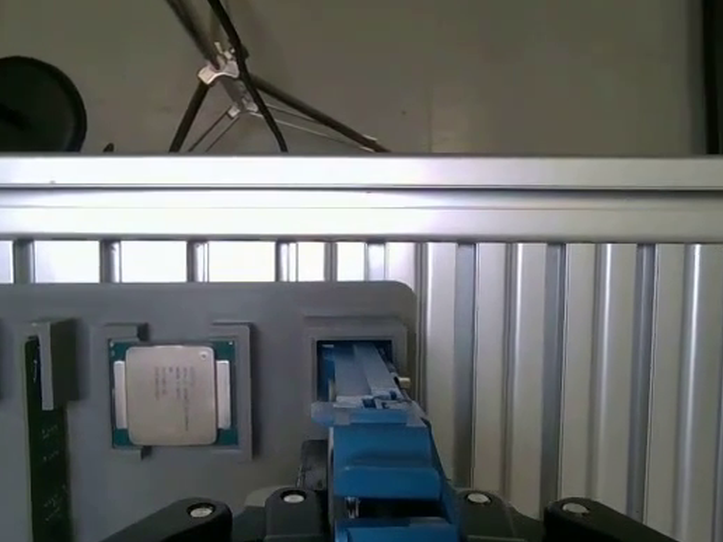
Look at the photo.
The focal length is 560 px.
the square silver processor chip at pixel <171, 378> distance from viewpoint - 22.9 centimeters
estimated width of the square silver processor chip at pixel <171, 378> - 3.7 centimeters
